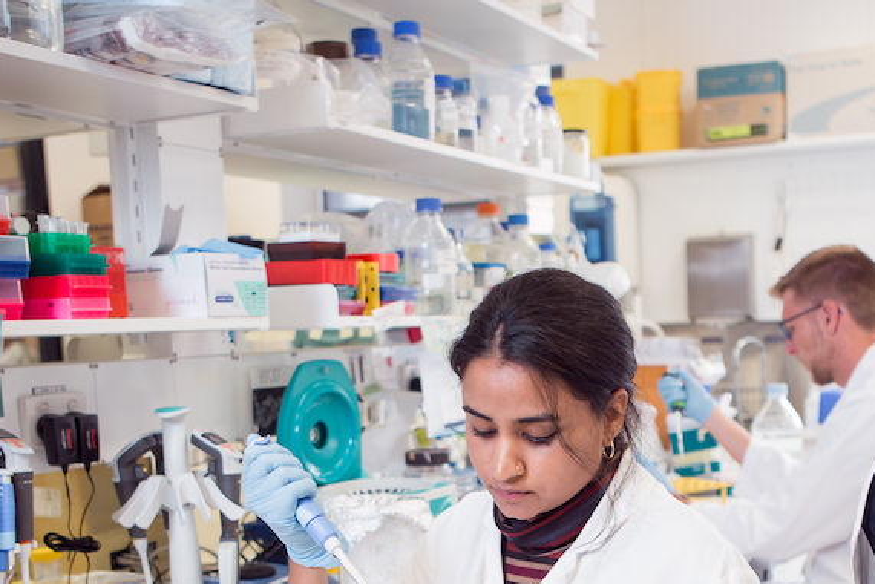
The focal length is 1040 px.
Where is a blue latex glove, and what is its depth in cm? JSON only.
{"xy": [281, 498], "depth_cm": 105.6}
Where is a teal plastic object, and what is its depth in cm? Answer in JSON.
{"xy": [322, 422], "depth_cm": 174.1}
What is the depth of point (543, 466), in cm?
108.7
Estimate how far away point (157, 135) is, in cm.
145.1
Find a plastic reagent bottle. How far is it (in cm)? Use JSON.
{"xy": [411, 83], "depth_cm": 172.6}
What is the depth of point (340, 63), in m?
1.643
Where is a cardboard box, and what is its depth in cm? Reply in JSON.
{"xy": [196, 285], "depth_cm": 132.1}
